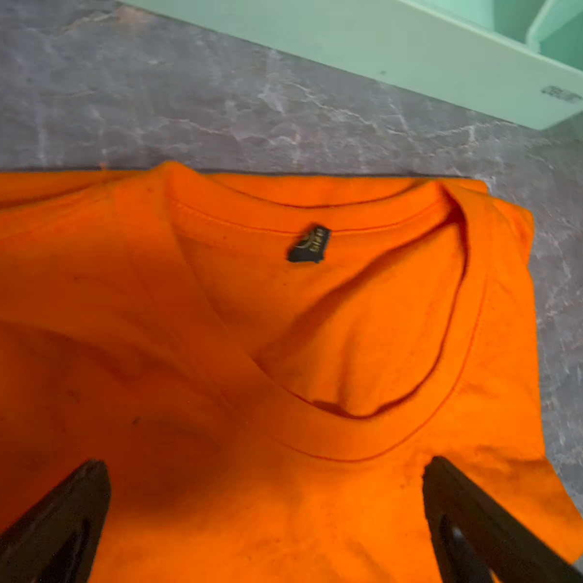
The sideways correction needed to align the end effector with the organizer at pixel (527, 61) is 13.6 cm to the right.
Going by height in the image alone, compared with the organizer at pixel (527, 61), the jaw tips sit lower.
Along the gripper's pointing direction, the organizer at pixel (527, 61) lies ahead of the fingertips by 13.7 cm.
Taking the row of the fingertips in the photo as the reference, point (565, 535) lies below it.
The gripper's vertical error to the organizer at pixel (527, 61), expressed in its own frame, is 11.0 cm up.
